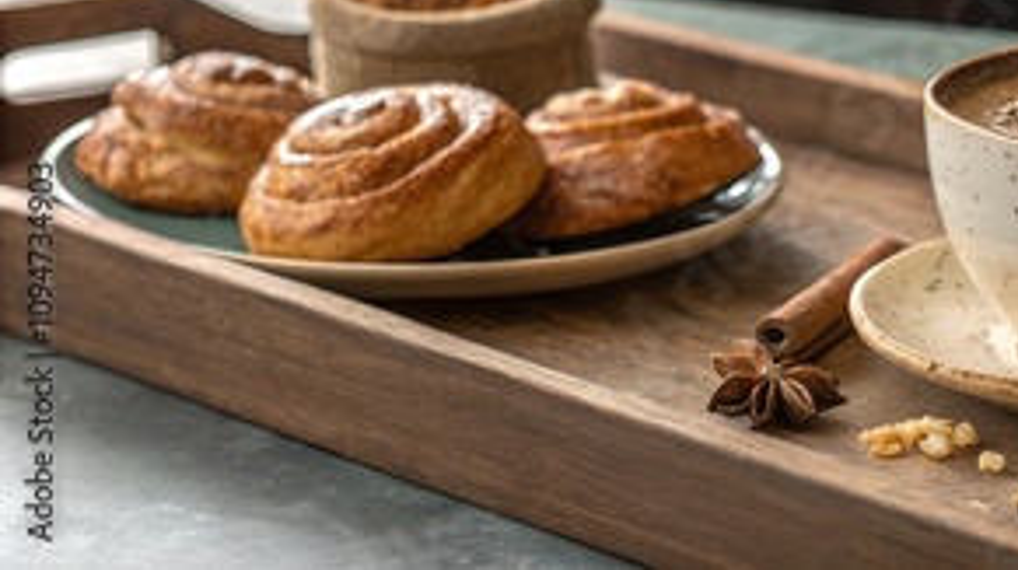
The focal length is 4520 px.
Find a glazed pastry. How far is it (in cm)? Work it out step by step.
Location: (393, 176)
Opposite edges: (239, 211), (533, 145)
Apparent size = √((533 − 239)² + (211 − 145)²) = 301 px
True size ≈ 7.9 cm
Distance = focal length × true size ÷ apparent size = 4520 × 7.9 ÷ 301 = 118.6 cm
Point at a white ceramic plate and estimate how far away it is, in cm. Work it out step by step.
Location: (481, 257)
Opposite edges: (61, 194), (753, 222)
Apparent size = √((753 − 61)² + (222 − 194)²) = 693 px
True size ≈ 18.3 cm
Distance = focal length × true size ÷ apparent size = 4520 × 18.3 ÷ 693 = 119.4 cm
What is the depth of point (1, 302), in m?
1.216
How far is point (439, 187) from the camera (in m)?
1.177
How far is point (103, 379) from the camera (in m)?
1.187
